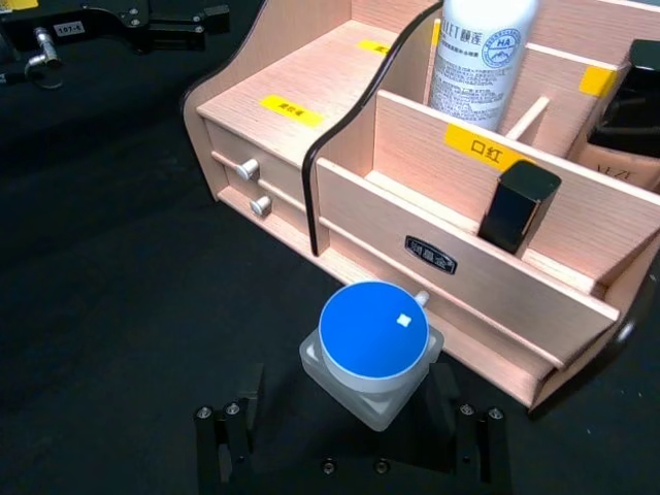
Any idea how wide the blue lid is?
0.052 metres

